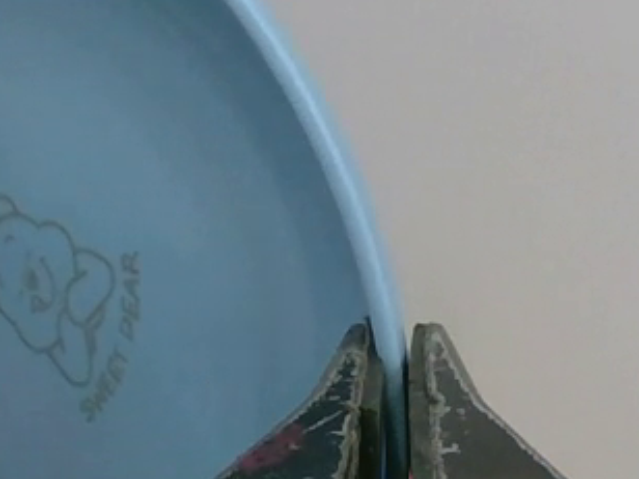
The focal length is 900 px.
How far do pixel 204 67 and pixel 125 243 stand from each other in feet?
0.14

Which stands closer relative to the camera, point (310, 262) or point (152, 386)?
point (310, 262)

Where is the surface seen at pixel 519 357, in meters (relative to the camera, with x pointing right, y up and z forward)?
(0.112, -0.066, 0.494)

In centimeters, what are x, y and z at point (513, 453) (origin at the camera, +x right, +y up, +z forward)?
(2.0, -2.2, 9.0)

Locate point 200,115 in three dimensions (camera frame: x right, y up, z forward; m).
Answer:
(-0.021, 0.022, 0.162)

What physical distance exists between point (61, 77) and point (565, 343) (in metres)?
0.38

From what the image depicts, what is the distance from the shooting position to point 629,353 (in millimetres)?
495

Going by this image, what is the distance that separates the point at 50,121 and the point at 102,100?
0.01 metres

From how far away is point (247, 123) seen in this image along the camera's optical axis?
157 mm

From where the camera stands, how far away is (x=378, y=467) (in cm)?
8.8

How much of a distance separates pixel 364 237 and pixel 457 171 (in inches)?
12.83

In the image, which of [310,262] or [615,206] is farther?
[615,206]

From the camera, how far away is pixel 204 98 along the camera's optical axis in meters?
0.16

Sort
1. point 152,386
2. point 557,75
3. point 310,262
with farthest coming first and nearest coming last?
point 557,75, point 152,386, point 310,262

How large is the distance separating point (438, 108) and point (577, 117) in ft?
0.23

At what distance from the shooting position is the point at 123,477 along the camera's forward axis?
19.6cm

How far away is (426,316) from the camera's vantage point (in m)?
0.48

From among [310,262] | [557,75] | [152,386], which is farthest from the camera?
[557,75]

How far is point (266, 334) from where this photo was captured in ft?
0.55

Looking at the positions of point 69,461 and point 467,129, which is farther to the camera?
point 467,129

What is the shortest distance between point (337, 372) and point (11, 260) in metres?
0.10

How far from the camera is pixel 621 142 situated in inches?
17.60

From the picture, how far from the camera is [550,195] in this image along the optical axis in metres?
0.46
